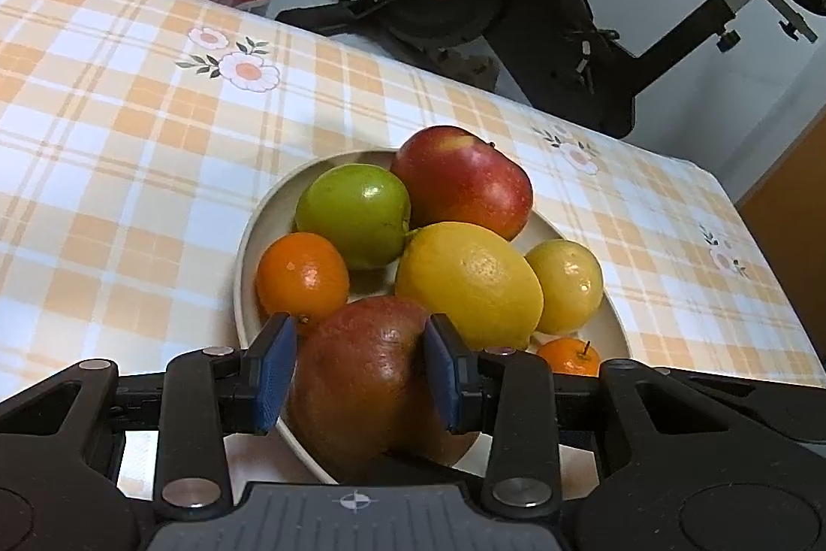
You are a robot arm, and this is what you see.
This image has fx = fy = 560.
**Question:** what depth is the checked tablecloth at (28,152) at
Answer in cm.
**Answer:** roughly 22.6 cm

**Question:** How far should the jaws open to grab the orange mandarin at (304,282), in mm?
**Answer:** roughly 35 mm

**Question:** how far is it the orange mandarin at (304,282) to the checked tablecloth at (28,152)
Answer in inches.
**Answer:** roughly 5.6 in

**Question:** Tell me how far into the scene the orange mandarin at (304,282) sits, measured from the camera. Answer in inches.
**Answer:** roughly 7.8 in

